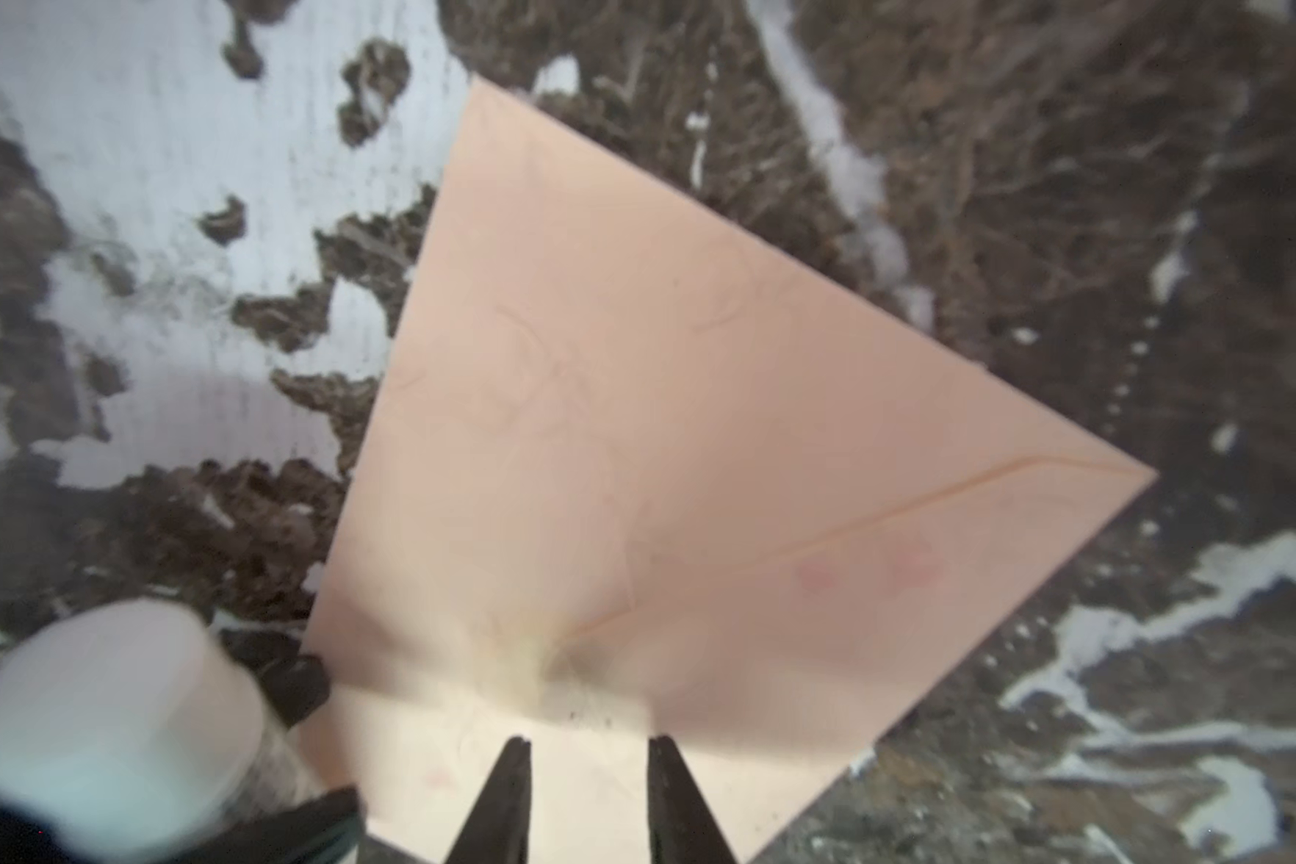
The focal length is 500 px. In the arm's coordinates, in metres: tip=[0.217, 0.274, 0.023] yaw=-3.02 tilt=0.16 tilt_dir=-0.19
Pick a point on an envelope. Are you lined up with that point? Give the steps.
Envelope: at (705, 509)
Spot straight below the gripper: (586, 688)
Error right in the image ≈ 0.020 m
Error up in the image ≈ 0.040 m
Image right, in the arm's axes = (cos(yaw), sin(yaw)) = (cos(-3.02), sin(-3.02)) = (-0.993, -0.121)
Image up, in the arm's axes = (-sin(yaw), cos(yaw)) = (0.121, -0.993)
Move = error right × image right + error up × image up = 0.020 × (-0.993, -0.121) + 0.040 × (0.121, -0.993) = (-0.015, -0.042) m
New position = tip + move = (0.217, 0.274) + (-0.015, -0.042) = (0.202, 0.232) m
Distance to move = √((-0.015)² + (-0.042)²) = 0.045 m
Lined up (within 0.02 m)? 0.045 ≥ 0.02, so no
